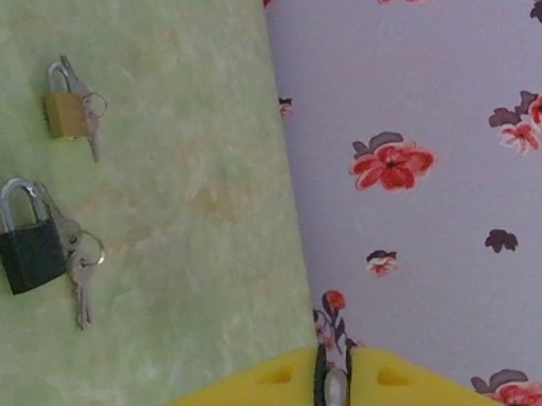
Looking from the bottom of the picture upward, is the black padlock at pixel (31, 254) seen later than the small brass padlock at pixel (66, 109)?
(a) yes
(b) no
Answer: (b)
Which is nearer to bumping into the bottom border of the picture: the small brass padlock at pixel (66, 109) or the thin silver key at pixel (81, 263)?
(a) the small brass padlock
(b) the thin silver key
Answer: (b)
